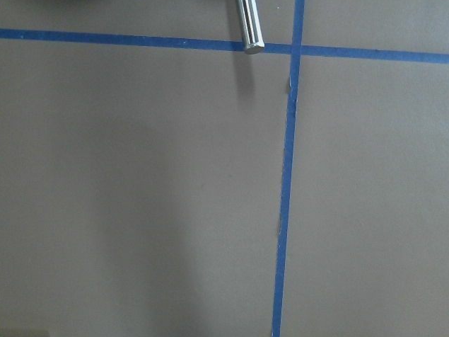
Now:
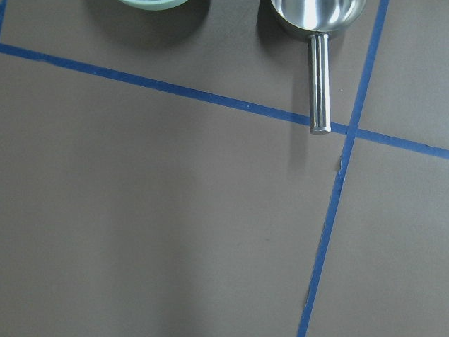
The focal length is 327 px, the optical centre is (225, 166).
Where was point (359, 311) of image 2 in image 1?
[334, 230]
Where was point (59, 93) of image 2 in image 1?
out of view
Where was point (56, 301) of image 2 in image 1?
[35, 273]
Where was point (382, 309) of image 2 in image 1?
[357, 224]
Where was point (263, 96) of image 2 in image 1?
[198, 29]
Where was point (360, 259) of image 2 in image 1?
[327, 178]
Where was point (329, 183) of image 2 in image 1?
[282, 107]
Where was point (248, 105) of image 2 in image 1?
[184, 41]
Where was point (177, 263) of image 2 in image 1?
[145, 214]
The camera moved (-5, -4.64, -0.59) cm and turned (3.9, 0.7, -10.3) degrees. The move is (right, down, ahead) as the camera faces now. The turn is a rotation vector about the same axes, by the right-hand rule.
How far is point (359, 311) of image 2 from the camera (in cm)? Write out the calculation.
In image 1: (334, 230)
Lens distortion: small
Corrected for the turn = (334, 230) rotated by (-3.9, -0.7, 10.3) degrees = (316, 272)
Disparity in x = 316 - 359 = -43 px
Pixels from centre = 316 - 225 = 91 px
Depth = (focal length · move right - pixels from centre · move ahead) / disparity = (327 · (-5) - 91 · (-0.59)) / (-43) = (-1635 - (-53.69)) / (-43) = -1581.31 / (-43) = 36.8 cm
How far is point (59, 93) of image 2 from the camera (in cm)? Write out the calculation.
In image 1: out of view, so can't triangulate
Estimated depth ≈ 35.4 cm
